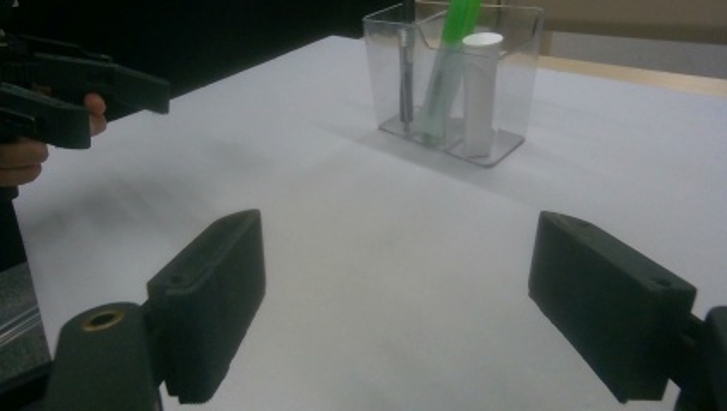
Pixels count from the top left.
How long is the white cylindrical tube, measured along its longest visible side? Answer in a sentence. I make the white cylindrical tube about 3.5 in.
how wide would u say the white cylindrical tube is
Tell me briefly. Probably around 0.8 in.
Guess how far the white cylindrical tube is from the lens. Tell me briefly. Estimated at 9.8 in.
